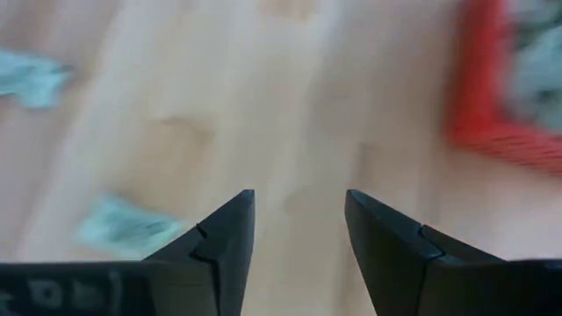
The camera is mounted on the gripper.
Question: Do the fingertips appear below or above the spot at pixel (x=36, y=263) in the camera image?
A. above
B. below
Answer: A. above

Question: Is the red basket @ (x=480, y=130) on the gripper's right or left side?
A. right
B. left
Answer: A. right

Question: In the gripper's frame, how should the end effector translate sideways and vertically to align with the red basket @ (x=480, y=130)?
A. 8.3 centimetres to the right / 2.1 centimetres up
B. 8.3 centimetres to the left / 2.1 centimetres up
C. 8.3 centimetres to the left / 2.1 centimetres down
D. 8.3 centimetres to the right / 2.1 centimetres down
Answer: A. 8.3 centimetres to the right / 2.1 centimetres up

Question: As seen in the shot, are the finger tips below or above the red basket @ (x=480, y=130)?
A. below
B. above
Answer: A. below

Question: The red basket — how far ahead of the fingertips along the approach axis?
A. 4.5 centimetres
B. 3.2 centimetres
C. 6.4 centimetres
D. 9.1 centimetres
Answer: B. 3.2 centimetres

